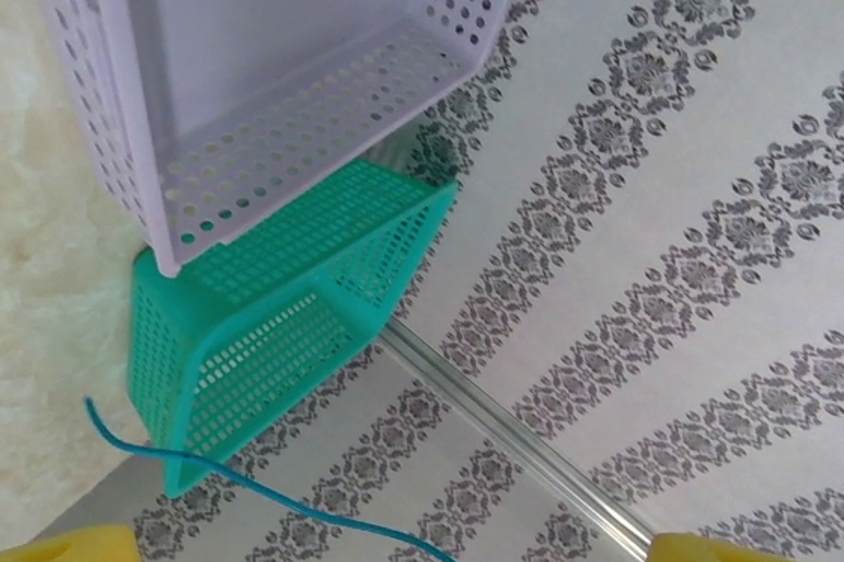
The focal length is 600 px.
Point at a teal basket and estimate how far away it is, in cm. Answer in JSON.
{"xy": [225, 303], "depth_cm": 40.7}
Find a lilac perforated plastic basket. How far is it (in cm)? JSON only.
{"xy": [225, 89], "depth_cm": 39.0}
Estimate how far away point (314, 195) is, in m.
0.54
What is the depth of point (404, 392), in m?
0.87
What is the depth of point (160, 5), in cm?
31.0
